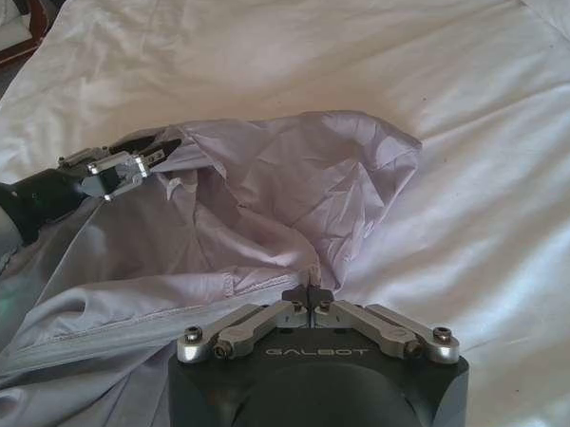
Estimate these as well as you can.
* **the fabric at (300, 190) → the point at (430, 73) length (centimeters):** 22
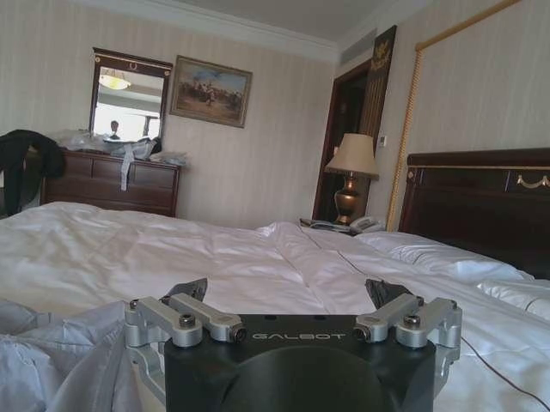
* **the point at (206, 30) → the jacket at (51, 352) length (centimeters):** 375
